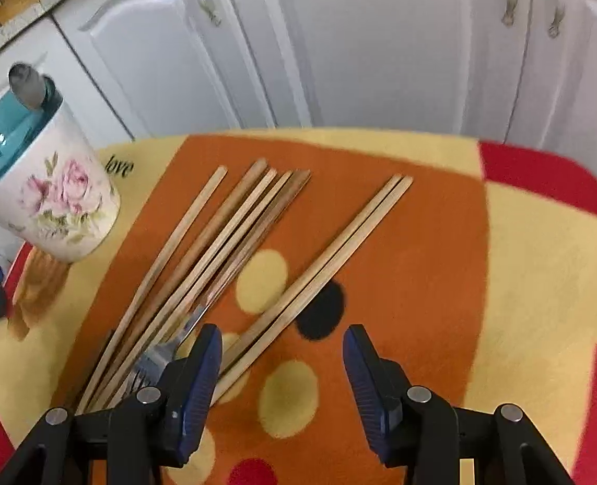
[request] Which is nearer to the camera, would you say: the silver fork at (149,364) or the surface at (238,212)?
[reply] silver fork at (149,364)
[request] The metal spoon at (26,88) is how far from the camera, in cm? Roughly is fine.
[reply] 15
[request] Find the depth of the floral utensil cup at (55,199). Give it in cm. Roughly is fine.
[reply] 19
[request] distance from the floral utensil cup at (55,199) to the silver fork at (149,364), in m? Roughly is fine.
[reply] 0.14
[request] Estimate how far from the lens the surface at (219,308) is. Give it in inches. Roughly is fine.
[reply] 7
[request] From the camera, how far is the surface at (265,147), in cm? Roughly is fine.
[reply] 26
